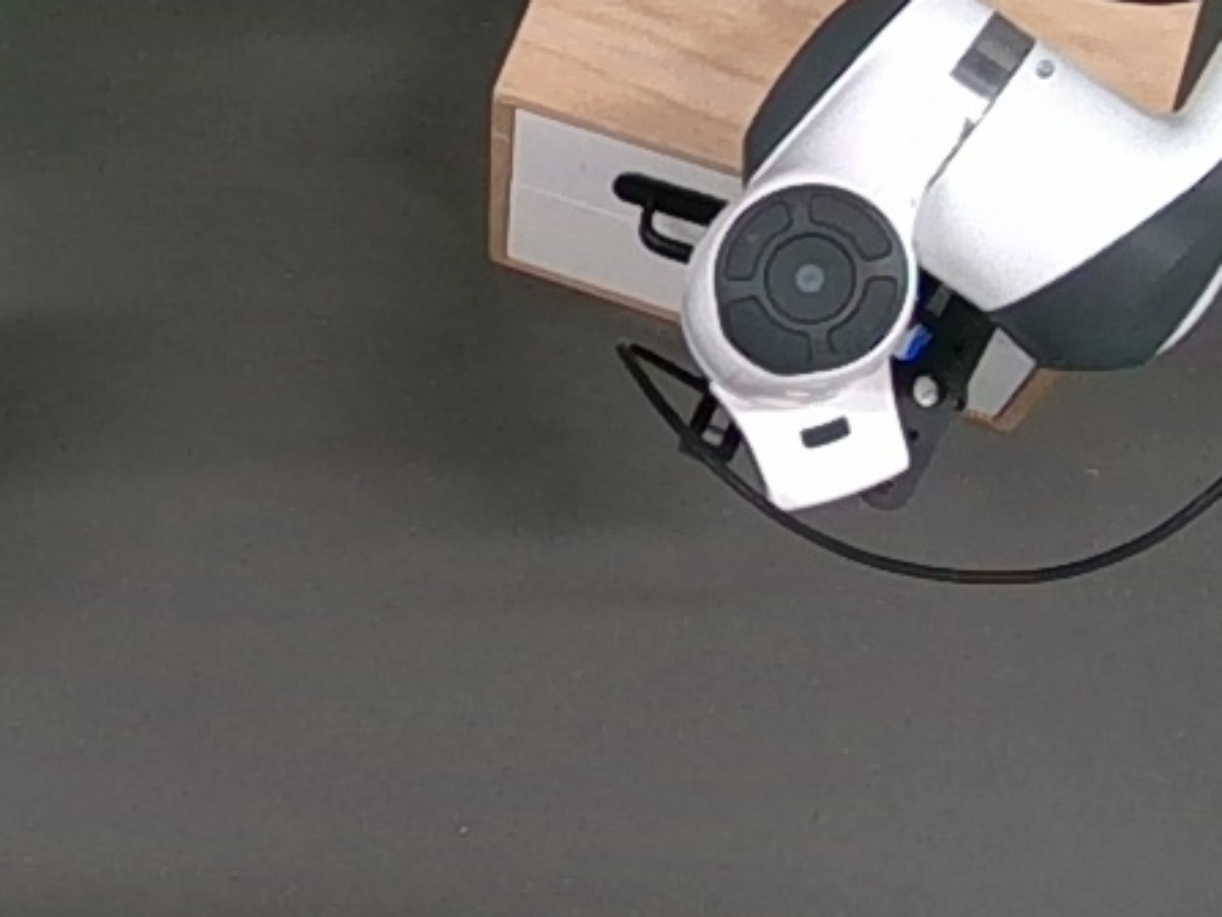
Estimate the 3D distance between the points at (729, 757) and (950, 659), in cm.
14.5
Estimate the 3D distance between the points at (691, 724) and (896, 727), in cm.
11.9
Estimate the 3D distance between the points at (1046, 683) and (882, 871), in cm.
15.2
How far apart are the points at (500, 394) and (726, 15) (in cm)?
27.8
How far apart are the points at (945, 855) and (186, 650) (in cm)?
45.7
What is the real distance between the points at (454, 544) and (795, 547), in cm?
20.7
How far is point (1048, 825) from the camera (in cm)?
101.6
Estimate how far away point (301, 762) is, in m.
1.051
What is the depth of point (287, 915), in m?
1.022
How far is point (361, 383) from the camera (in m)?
1.138
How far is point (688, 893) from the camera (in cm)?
101.6
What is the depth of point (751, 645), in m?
1.065
